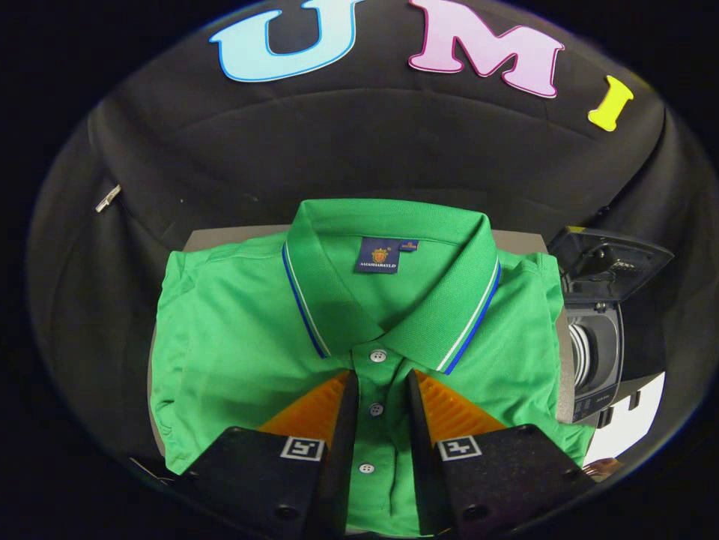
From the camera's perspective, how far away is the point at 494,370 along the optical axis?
0.433ft

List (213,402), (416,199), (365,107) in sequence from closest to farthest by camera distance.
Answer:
1. (213,402)
2. (365,107)
3. (416,199)

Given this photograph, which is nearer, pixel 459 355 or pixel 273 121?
pixel 459 355

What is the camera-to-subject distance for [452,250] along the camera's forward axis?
7.23 inches

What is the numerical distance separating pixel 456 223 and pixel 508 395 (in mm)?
154

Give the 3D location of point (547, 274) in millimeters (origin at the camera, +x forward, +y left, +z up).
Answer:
(164, -159, -3)

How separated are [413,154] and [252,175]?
1.507 feet

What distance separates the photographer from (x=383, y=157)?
58.0 cm

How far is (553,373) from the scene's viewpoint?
117 millimetres

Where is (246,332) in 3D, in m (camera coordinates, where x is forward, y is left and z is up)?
(0.172, 0.090, -0.054)

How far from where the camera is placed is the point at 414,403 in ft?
0.328

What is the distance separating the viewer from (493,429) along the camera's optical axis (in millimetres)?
66

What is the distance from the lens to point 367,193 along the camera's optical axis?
2.315 feet

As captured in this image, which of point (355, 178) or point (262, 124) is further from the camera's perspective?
point (355, 178)

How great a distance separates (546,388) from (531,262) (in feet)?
0.395

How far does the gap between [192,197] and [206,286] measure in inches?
28.81

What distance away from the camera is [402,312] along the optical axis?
0.549 feet

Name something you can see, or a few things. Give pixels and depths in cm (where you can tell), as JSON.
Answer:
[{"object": "button placket", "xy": [376, 409], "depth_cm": 12.6}, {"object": "small dark washing machine", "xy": [600, 375]}, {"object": "green polo shirt", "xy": [237, 337], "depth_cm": 16.9}, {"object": "small metal clip", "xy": [108, 198]}, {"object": "small grey table", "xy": [229, 236], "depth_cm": 24.3}]
